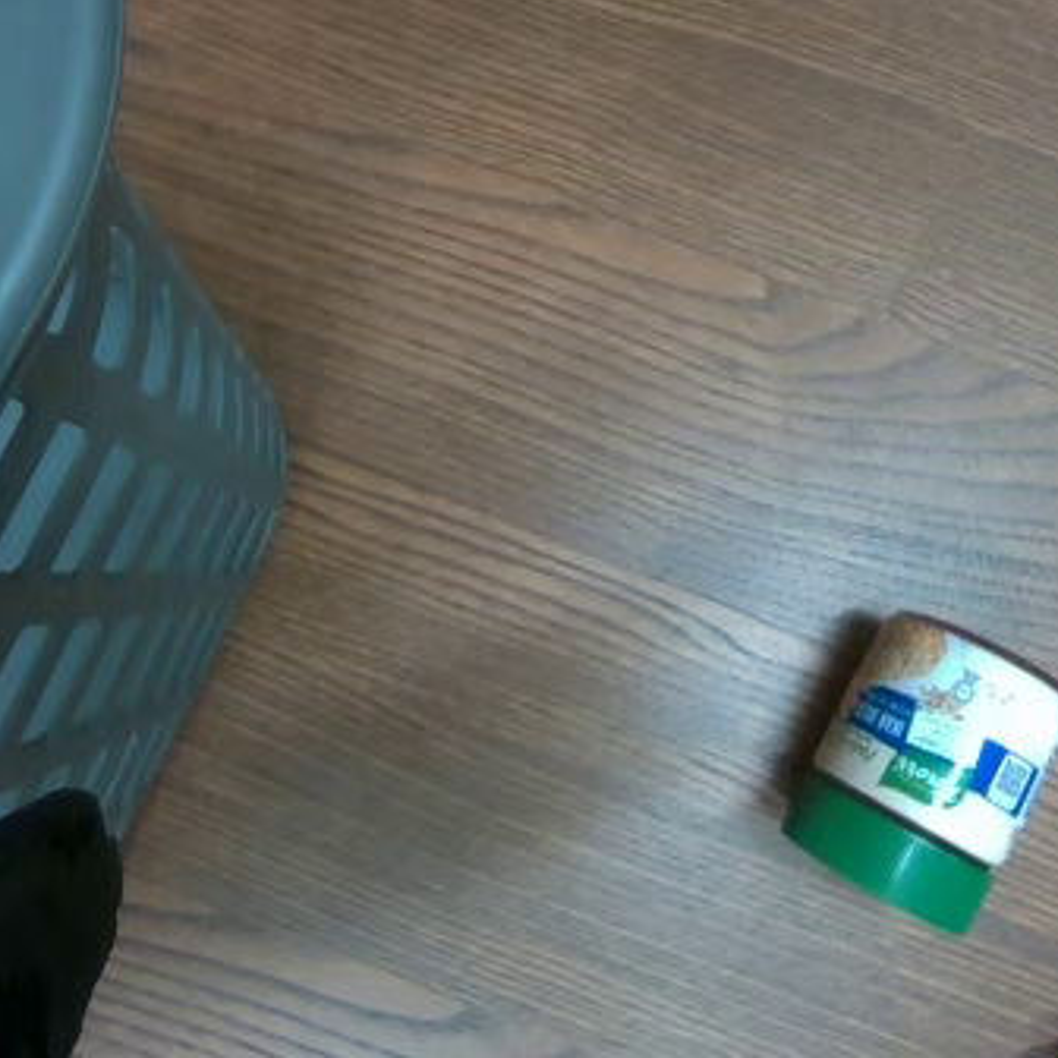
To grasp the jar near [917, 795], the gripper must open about 62 millimetres.
